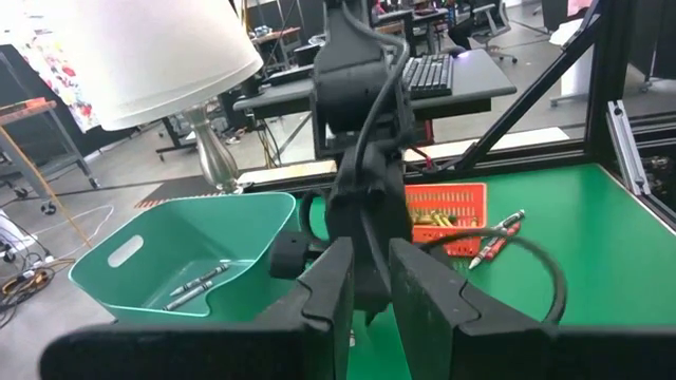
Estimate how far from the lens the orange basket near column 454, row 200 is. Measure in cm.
around 52 cm

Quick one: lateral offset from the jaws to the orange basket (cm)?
right by 16 cm

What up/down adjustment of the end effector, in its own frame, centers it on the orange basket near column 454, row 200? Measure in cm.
down by 13 cm

